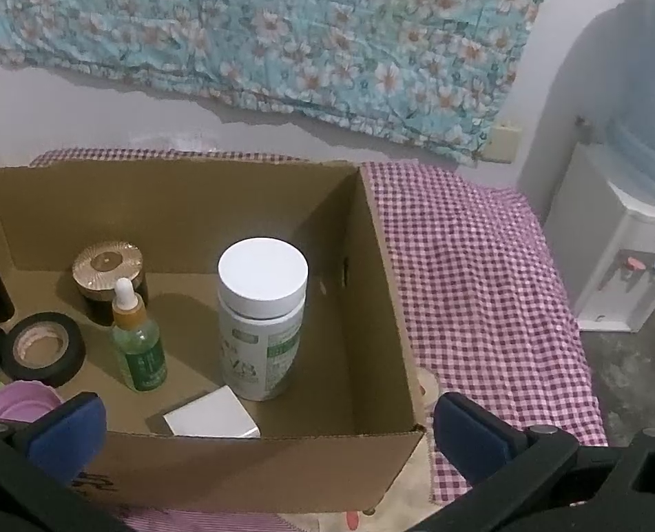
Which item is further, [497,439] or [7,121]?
[7,121]

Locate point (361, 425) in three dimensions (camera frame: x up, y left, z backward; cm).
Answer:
(-9.7, -2.2, -30.5)

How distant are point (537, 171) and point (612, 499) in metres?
1.083

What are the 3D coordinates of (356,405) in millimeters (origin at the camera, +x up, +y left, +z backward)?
(-89, -20, -324)

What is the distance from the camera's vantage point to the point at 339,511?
0.920 feet

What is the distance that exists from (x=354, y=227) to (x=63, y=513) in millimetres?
307

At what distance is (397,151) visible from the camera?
3.291ft

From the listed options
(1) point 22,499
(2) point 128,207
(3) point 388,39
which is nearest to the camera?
(1) point 22,499

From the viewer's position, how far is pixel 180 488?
0.796 feet

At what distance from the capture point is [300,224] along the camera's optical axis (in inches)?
15.05

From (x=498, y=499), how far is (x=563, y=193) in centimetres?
107.9

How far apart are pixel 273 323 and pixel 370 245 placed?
0.079 metres

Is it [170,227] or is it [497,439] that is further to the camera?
[170,227]

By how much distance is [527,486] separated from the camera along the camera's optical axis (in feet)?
0.230

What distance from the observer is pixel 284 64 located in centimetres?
86.8

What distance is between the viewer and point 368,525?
27.6 centimetres

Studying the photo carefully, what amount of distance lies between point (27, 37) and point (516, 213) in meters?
0.905

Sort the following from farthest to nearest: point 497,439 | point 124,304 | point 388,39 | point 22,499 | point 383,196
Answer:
1. point 388,39
2. point 383,196
3. point 124,304
4. point 497,439
5. point 22,499

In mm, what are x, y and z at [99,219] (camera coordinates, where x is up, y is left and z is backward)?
(36, 170, -361)

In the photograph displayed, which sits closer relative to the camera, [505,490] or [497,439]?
[505,490]

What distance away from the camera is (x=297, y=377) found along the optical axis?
0.344 metres

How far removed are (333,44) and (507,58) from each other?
12.54 inches

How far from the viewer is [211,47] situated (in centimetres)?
84.3
